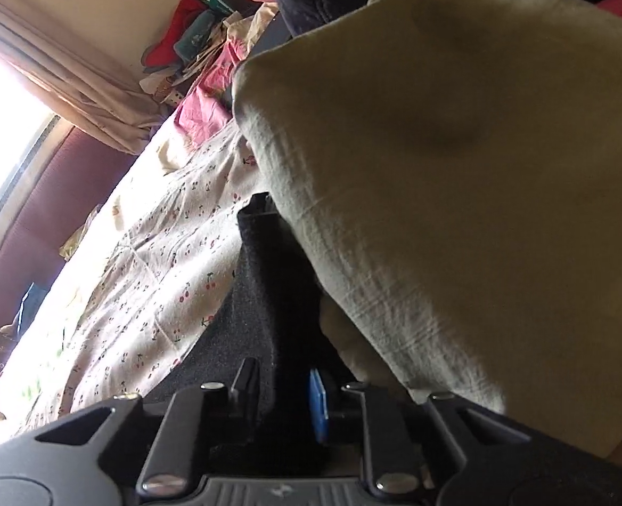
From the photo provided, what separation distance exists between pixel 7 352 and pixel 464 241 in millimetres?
2177

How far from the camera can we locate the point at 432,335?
11.6 cm

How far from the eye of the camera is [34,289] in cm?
160.2

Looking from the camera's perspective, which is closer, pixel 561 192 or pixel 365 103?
pixel 561 192

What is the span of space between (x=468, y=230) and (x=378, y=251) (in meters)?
0.033

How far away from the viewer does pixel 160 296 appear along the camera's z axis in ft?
1.257

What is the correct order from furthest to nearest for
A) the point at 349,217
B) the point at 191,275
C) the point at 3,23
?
the point at 3,23, the point at 191,275, the point at 349,217

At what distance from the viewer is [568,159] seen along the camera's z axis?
12.1 centimetres

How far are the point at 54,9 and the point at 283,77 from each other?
2323 mm

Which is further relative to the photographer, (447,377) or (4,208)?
(4,208)

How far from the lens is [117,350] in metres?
0.392

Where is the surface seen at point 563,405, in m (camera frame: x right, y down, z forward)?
(0.079, 0.045, 0.099)

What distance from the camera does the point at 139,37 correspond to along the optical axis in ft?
5.870

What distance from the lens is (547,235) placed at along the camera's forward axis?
118 millimetres

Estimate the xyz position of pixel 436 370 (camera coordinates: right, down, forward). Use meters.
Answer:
(0.040, 0.036, 0.116)

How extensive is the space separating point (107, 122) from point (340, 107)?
202.6cm

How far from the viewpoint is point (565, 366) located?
102 millimetres
